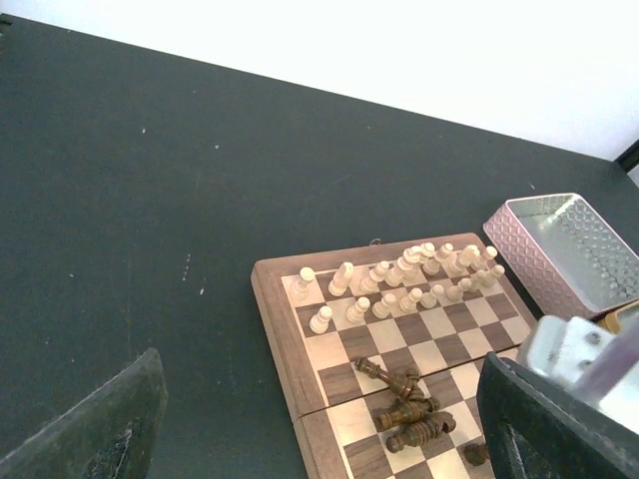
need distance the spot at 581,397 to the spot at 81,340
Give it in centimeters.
32.4
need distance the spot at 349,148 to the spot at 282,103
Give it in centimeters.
12.5
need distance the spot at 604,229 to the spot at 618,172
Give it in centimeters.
35.5
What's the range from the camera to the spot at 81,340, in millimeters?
301
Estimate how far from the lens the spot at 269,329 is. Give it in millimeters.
337
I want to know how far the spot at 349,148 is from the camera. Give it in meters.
0.564
